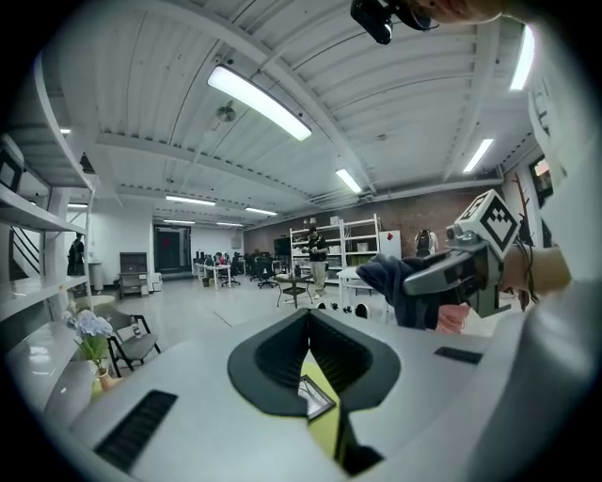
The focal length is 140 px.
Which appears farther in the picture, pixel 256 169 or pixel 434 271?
pixel 256 169

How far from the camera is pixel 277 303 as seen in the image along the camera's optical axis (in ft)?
9.747

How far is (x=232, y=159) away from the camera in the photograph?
227.7 cm

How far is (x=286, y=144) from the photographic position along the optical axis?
6.803 ft

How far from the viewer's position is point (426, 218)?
3.176 metres

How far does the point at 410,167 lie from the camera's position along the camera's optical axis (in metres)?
2.587

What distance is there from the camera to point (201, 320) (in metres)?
2.068

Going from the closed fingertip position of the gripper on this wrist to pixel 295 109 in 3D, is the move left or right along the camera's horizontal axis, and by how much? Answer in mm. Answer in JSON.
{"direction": "left", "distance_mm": 101}

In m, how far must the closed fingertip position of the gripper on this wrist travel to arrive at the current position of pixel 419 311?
0.144

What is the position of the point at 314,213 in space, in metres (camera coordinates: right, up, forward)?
(0.412, 0.973, 5.047)

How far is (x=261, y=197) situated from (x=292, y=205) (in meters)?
1.171

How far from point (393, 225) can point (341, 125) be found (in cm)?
316.8

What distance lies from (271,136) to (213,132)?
88.5cm

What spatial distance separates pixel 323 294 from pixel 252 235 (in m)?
3.970

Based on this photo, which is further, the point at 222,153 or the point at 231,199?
the point at 231,199

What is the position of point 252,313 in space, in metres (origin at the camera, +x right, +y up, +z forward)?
(-0.998, -1.459, 2.515)

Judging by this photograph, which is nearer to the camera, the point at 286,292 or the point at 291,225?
the point at 286,292

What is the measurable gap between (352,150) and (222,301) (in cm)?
426.4

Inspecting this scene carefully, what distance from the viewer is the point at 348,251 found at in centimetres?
418.9

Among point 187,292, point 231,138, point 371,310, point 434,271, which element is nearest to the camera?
point 434,271

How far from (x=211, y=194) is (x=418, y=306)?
465.4 centimetres

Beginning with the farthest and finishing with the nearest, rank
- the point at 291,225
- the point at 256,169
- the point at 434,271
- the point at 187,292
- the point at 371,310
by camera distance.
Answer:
the point at 291,225 → the point at 187,292 → the point at 256,169 → the point at 371,310 → the point at 434,271

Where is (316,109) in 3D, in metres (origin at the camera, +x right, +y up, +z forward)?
(0.145, 1.433, 1.223)

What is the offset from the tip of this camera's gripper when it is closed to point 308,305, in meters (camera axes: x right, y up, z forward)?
(0.116, -1.364, 2.782)

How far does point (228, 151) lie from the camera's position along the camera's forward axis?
2020 millimetres

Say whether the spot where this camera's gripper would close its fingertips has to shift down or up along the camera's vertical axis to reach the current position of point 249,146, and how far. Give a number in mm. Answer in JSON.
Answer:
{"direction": "up", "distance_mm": 1605}

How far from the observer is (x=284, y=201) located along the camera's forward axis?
4.754 m
